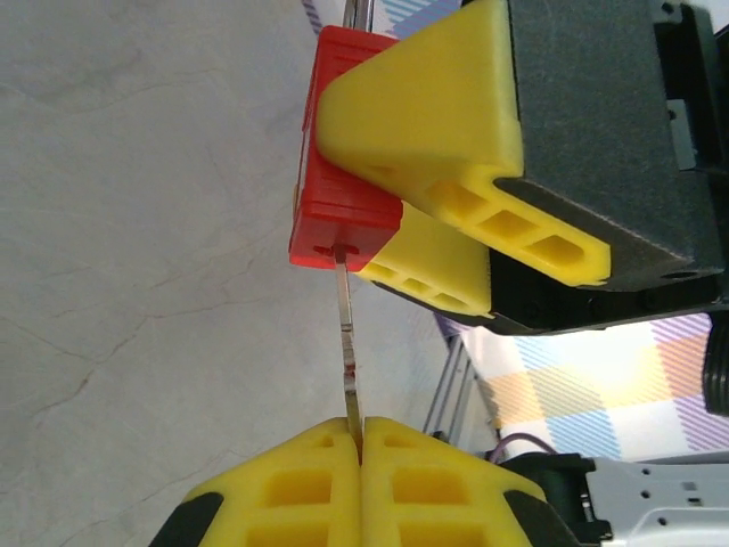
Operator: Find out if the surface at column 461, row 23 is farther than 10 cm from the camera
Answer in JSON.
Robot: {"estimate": false}
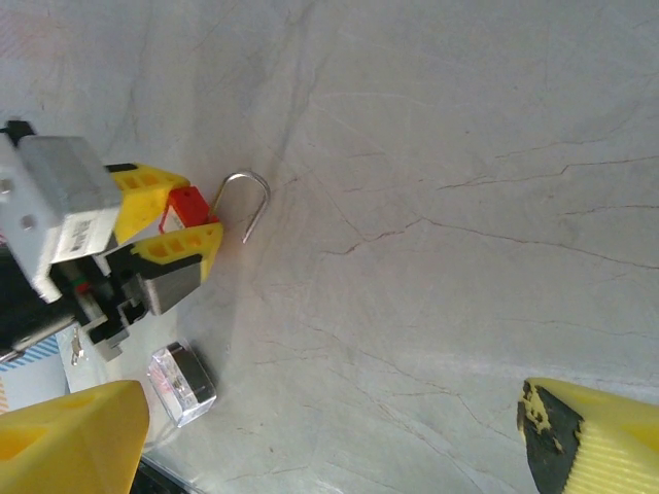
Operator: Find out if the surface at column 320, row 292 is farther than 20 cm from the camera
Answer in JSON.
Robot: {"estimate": true}
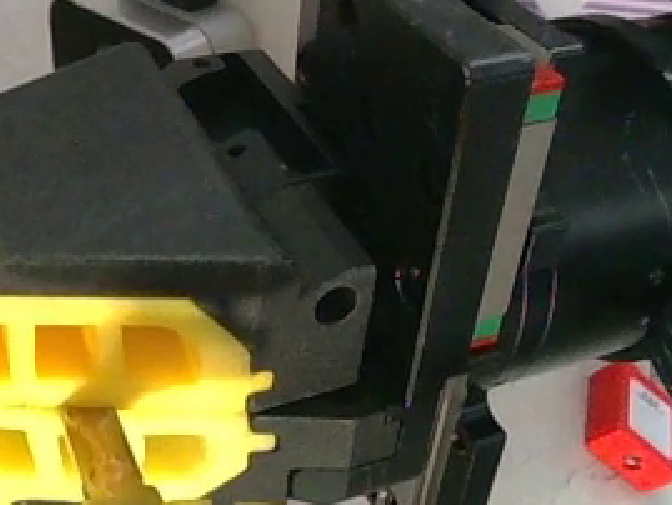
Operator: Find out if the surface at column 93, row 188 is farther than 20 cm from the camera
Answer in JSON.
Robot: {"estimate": false}
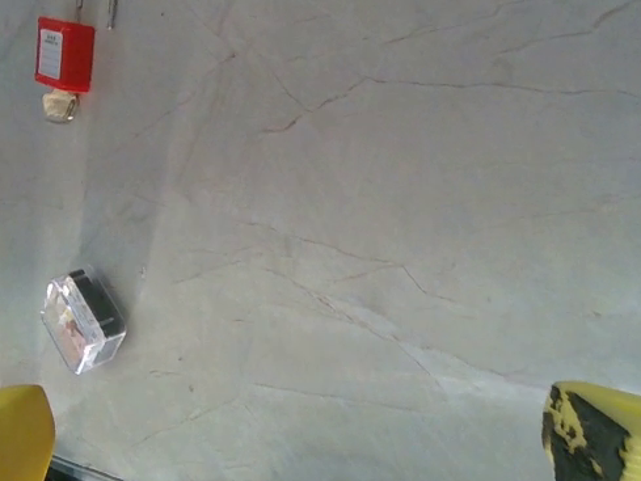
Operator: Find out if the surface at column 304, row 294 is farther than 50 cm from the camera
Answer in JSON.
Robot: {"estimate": false}
